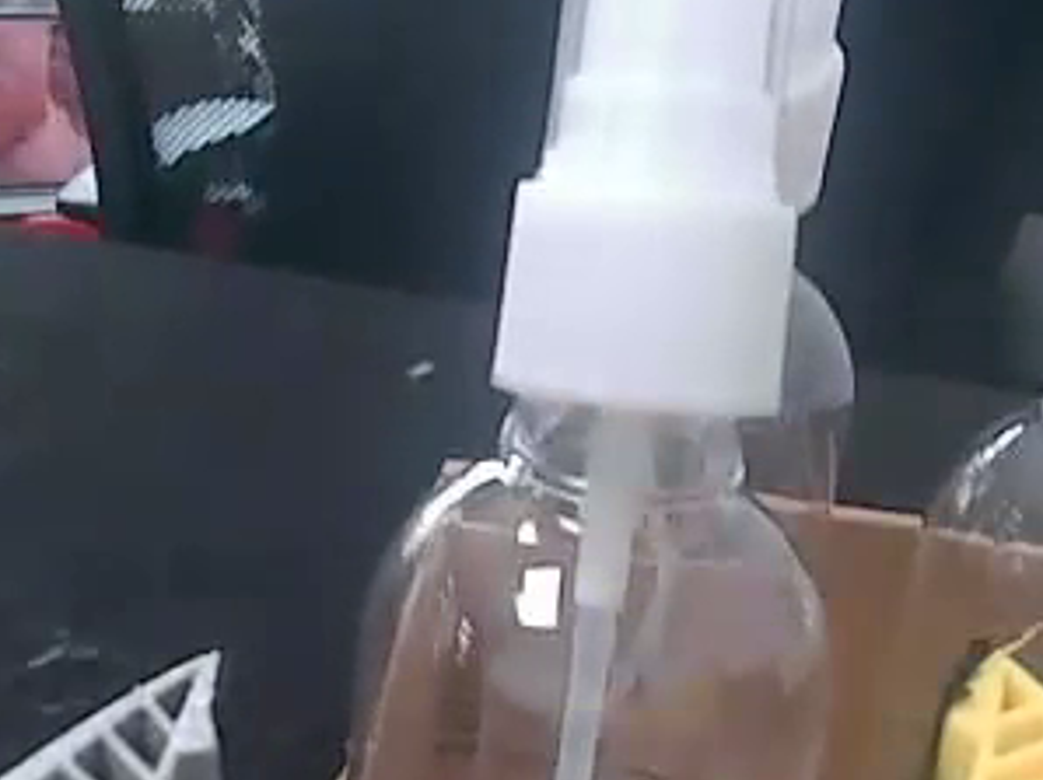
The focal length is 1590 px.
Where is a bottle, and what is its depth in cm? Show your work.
Pixel: (593, 624)
Edge pixels: (396, 548), (816, 599)
Size in pixels = sqrt((816 - 396)^2 + (599 - 548)^2) = 423 px
Physical size: about 3.9 cm
Distance = focal length * physical size / size in pixels = 1590 * 3.9 / 423 = 14.7 cm
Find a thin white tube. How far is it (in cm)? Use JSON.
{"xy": [617, 438], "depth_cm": 13.3}
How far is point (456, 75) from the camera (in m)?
0.678
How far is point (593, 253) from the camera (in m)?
0.130
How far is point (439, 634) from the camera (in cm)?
14.4
